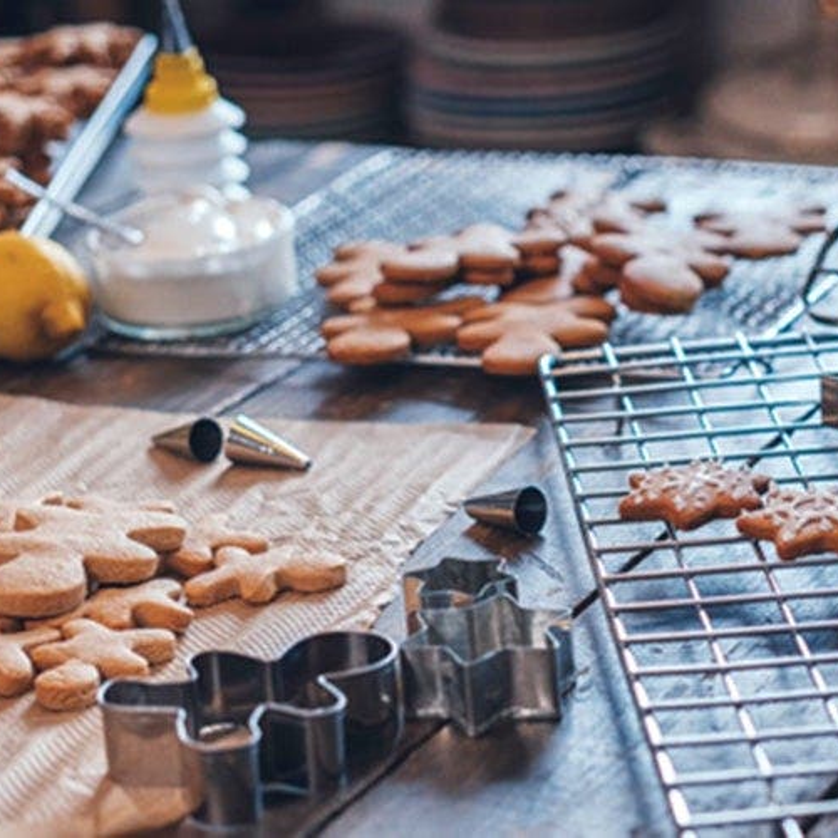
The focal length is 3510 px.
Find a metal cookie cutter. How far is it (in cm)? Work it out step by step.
Pixel: (257, 724)
Endpoints: (108, 758), (399, 691)
Apparent size = √((399 − 108)² + (758 − 691)²) = 299 px
Physical size ≈ 8.7 cm
Distance from the camera = focal length × physical size / apparent size = 3510 × 8.7 / 299 = 102.1 cm
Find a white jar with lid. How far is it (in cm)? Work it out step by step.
Pixel: (195, 265)
Endpoints: (94, 284), (292, 245)
Apparent size = √((292 − 94)² + (284 − 245)²) = 202 px
Physical size ≈ 8.2 cm
Distance from the camera = focal length × physical size / apparent size = 3510 × 8.2 / 202 = 142.5 cm
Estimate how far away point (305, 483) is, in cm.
125.6
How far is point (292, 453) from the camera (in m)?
1.272
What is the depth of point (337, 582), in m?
1.154
